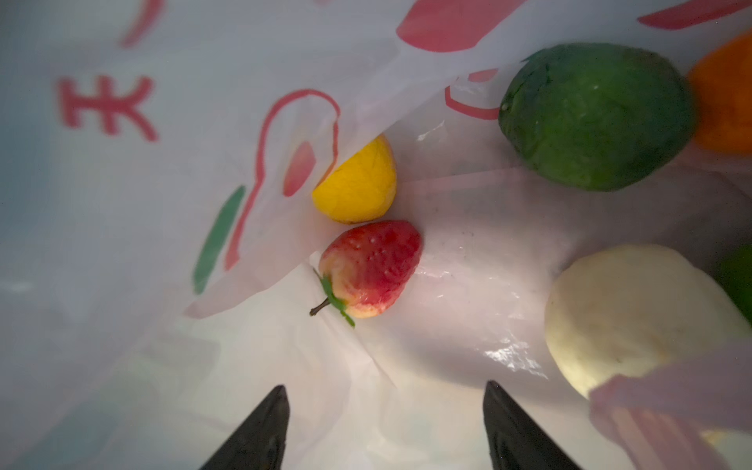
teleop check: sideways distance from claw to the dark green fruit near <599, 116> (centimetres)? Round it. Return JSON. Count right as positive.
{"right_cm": 9}

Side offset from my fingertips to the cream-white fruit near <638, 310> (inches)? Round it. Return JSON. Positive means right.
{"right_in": 4}

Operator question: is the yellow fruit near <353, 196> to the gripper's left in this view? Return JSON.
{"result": true}

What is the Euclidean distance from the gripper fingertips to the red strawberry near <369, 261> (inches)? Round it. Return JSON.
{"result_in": 3}

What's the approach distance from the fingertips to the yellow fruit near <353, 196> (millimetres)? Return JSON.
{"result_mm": 98}

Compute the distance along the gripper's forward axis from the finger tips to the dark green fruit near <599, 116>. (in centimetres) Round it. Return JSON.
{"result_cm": 6}

